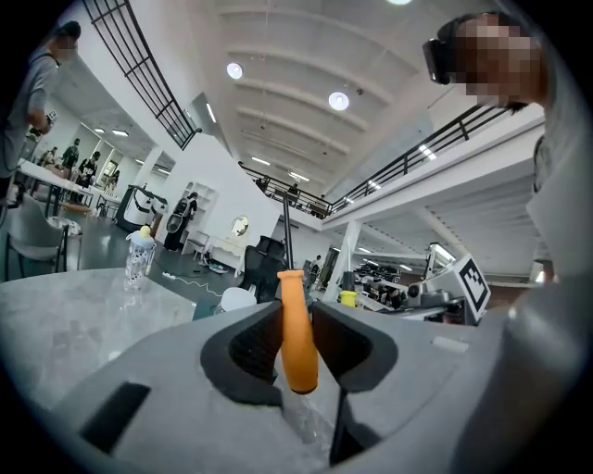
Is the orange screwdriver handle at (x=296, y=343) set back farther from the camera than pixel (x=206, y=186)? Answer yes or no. no
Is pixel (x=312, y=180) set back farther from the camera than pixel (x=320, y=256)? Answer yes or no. yes
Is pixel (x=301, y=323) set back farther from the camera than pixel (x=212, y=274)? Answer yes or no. no
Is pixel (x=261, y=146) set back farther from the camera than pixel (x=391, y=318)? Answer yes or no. yes
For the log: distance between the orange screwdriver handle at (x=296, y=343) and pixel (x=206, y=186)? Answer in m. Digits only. 4.28
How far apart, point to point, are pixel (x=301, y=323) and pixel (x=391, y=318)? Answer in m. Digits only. 0.06
